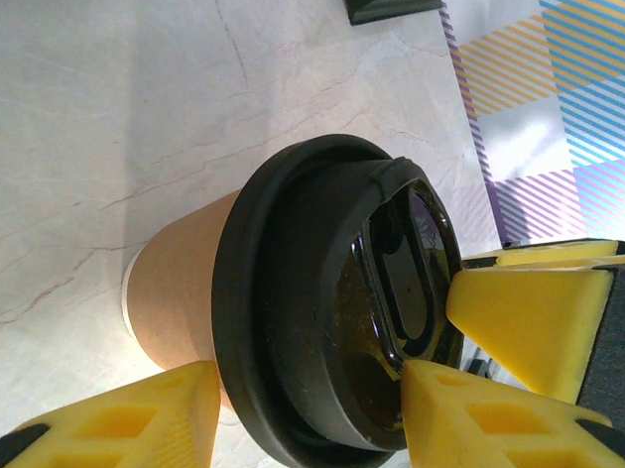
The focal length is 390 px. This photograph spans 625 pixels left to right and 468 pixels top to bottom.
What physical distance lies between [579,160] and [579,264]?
412 mm

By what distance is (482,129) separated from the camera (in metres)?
0.494

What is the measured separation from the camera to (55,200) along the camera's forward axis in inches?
5.21

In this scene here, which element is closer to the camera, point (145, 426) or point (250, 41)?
point (145, 426)

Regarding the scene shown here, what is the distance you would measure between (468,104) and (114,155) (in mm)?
457

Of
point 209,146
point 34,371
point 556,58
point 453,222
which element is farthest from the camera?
point 556,58

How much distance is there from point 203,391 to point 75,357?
8.1 cm

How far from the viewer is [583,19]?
1.290ft

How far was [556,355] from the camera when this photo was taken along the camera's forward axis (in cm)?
9.1

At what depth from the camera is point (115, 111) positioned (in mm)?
150

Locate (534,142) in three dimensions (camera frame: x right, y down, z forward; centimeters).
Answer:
(26.6, -11.0, 46.8)

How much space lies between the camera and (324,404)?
0.252 feet

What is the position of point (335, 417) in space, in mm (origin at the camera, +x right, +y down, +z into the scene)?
(5, 37, 78)

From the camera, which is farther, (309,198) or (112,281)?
(112,281)

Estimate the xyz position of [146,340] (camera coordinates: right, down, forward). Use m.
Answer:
(-0.059, 0.038, 0.137)

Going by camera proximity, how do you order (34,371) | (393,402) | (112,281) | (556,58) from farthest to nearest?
(556,58) > (112,281) > (34,371) > (393,402)

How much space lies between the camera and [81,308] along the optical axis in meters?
0.136

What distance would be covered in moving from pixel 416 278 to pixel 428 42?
1.111ft

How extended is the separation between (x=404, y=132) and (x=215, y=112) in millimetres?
184

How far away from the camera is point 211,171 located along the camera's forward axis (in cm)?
18.1

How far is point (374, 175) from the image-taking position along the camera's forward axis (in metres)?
0.086

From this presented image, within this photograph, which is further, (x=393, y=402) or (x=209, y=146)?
(x=209, y=146)

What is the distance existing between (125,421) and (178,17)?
171mm
